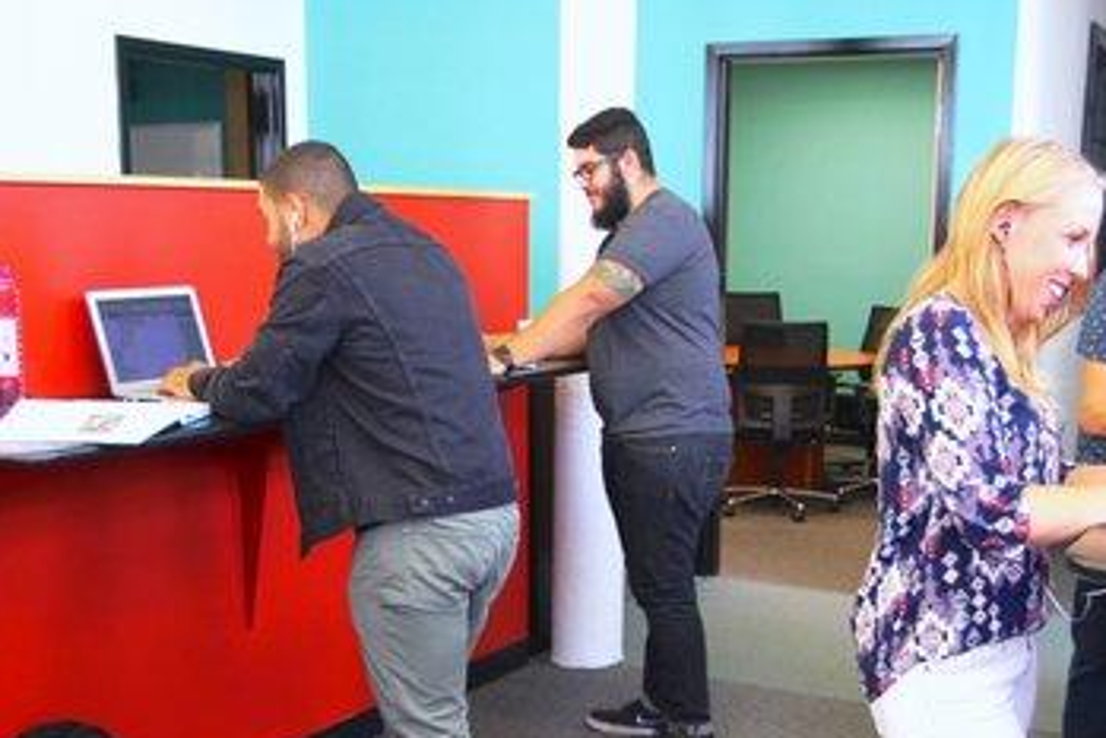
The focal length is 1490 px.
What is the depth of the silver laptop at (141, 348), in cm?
282.2
